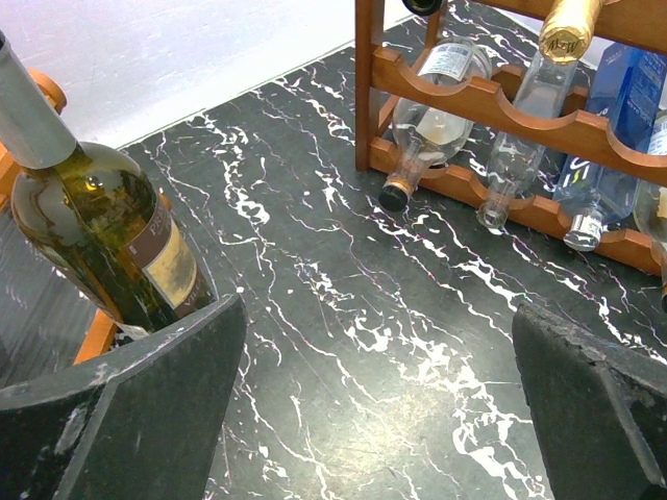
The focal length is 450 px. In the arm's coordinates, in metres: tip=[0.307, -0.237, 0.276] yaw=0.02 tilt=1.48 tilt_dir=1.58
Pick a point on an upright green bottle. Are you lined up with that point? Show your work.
Upright green bottle: at (106, 229)
Going straight down, the gripper lands at: (359, 458)
Offset right in the image ≈ -0.151 m
Offset up in the image ≈ 0.087 m
Image right, in the arm's axes = (cos(yaw), sin(yaw)) = (cos(0.02), sin(0.02)) = (1.000, 0.020)
Image up, in the arm's axes = (-sin(yaw), cos(yaw)) = (-0.020, 1.000)
Move = offset right × image right + offset up × image up = -0.151 × (1.000, 0.020) + 0.087 × (-0.020, 1.000) = (-0.153, 0.084) m
New position = tip + move = (0.307, -0.237) + (-0.153, 0.084) = (0.154, -0.153) m
Length of the move = √((-0.153)² + 0.084²) = 0.175 m
Lined up (within 0.02 m)? 0.175 ≥ 0.02, so no
